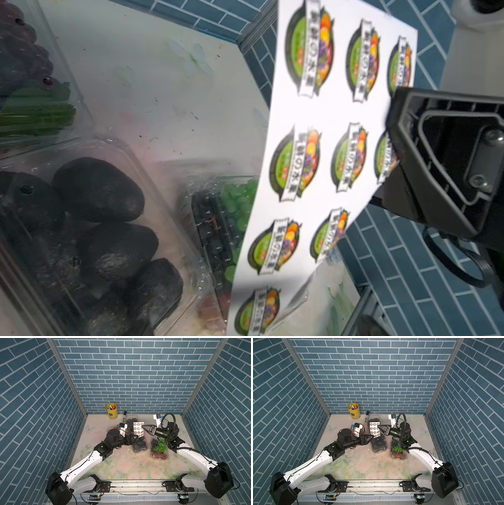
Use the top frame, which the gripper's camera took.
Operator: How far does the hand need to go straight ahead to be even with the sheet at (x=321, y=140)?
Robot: 0.7 inches
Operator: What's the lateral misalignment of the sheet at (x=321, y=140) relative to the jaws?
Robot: 0.8 inches right
